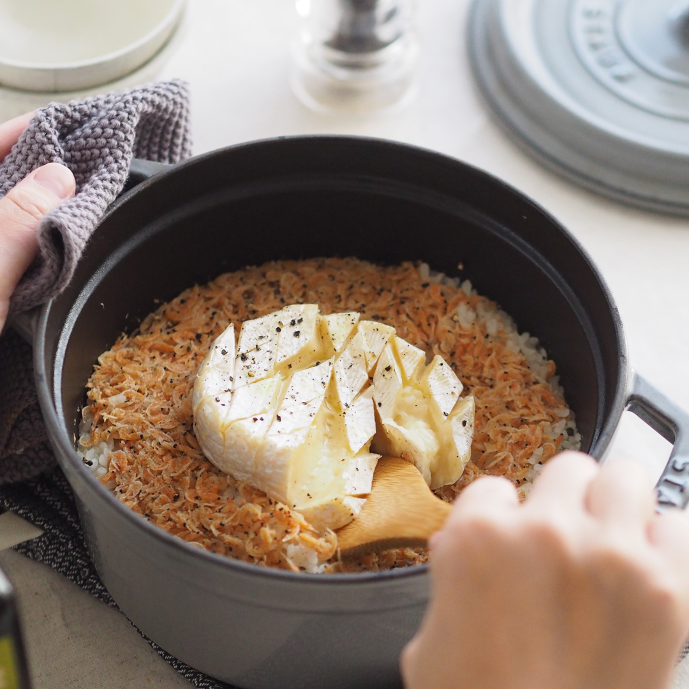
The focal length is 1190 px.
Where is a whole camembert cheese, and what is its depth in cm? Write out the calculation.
Position in the image: (326, 409)
Edges: (194, 395), (471, 425)
Apparent span = √((471 - 194)² + (425 - 395)²) = 279 px
Real span ≈ 10.2 cm
Distance = focal length × real span / apparent span = 1190 × 10.2 / 279 = 43.5 cm
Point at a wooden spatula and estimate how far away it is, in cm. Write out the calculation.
Position in the image: (393, 511)
Edges: (342, 556), (427, 484)
Apparent span = √((427 - 342)² + (556 - 484)²) = 111 px
Real span ≈ 3.8 cm
Distance = focal length × real span / apparent span = 1190 × 3.8 / 111 = 40.7 cm
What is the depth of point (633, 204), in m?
0.547
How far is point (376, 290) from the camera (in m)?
0.502
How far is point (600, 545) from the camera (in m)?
0.309
